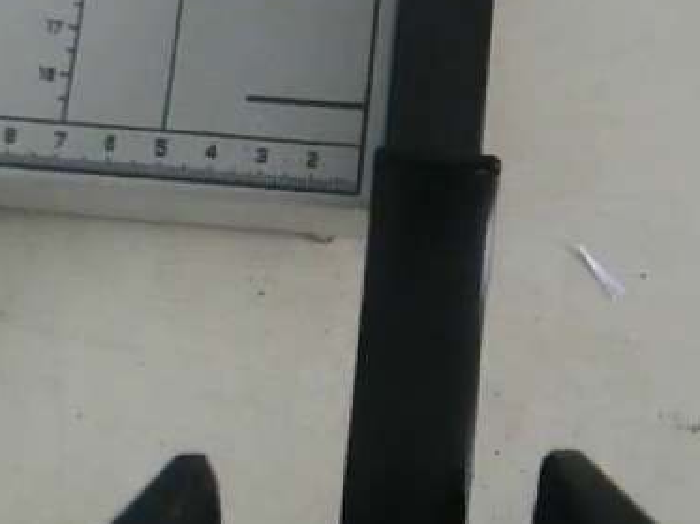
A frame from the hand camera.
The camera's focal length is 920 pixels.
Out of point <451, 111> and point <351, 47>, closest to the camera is point <451, 111>.
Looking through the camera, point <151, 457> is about 213 millimetres away.
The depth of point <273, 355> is 215 millimetres.
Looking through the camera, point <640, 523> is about 95 millimetres away.
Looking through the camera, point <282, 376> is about 214 millimetres away.
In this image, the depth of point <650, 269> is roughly 211 millimetres.
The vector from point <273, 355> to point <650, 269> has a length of 89 millimetres.
